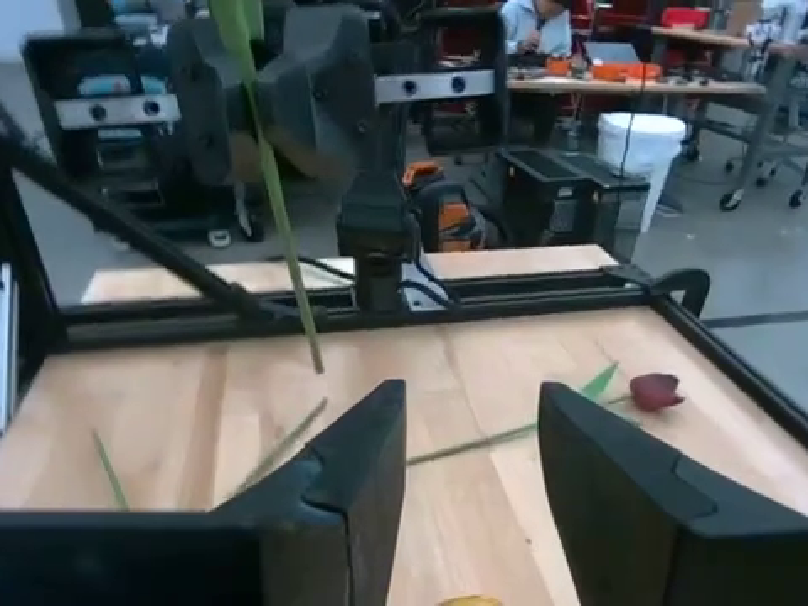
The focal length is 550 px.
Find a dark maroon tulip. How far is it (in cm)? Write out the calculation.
Location: (653, 396)
Endpoints: (630, 393), (677, 393)
Size in the image = 677 - 630 = 47 px
Real size: about 4.4 cm
Depth = focal length * real size / size in the image = 550 * 4.4 / 47 = 51.5 cm
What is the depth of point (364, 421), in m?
0.083
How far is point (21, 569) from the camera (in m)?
0.035
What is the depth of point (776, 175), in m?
4.056
